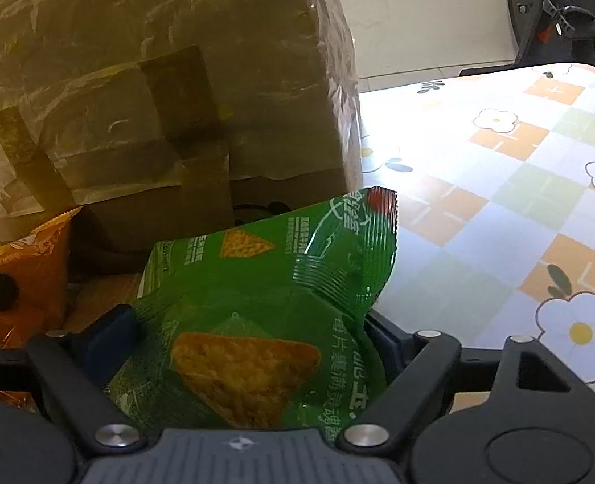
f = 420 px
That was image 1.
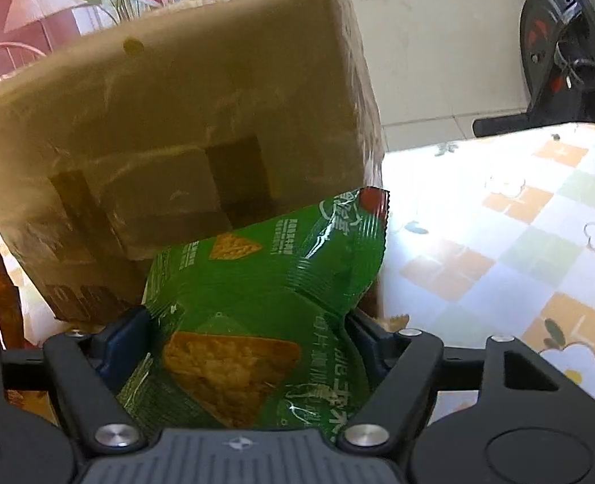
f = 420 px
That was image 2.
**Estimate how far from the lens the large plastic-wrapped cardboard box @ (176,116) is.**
7.6 inches.

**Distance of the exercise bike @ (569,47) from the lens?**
28.7 inches.

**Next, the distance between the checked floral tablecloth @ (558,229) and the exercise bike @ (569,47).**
27.9 inches.

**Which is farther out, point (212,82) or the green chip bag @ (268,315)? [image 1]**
Point (212,82).

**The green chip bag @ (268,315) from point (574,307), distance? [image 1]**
7.1 inches.

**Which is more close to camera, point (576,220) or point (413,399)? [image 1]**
Point (413,399).

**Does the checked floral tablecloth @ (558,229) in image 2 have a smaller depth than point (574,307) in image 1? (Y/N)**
N.

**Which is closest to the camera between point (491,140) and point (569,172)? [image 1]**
Point (569,172).

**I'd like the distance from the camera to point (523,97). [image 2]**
58.2 inches.

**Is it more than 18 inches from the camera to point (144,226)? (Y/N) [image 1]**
N.

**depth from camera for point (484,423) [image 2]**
2.4 inches.

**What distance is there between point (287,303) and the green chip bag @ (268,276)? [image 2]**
0.4 inches.

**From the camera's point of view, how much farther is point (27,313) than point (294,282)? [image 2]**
10.1 inches.

